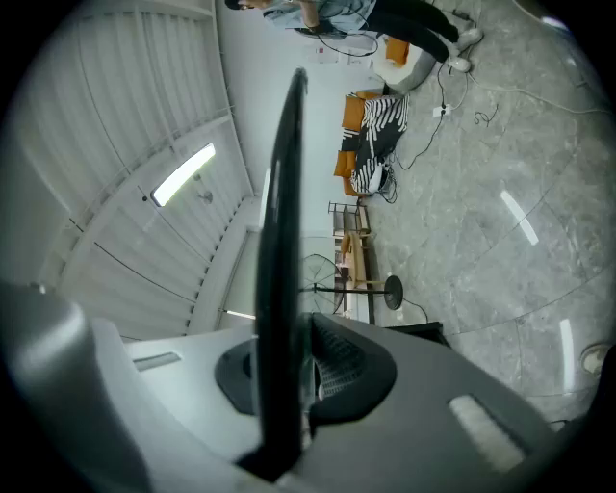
1. depth of the shelf at x=364, y=220
(Unit: feet)
8.9 ft
2. Along the viewing direction, how far away is pixel x=407, y=207 in feet?
4.7 ft
3. How far is the shelf at x=364, y=220 from pixel x=410, y=286 in feet?
5.4 ft
4. Which is at less depth: pixel x=431, y=284 or pixel x=218, y=168?
pixel x=431, y=284
5. Quick one: depth of pixel x=405, y=214 in feet?
4.9 ft
6. Could you check if pixel x=410, y=286 is closer to the camera than 8 ft? (yes/no)
yes
7. how far between pixel x=253, y=254 and pixel x=218, y=168
(Unit: feet)
6.0 ft
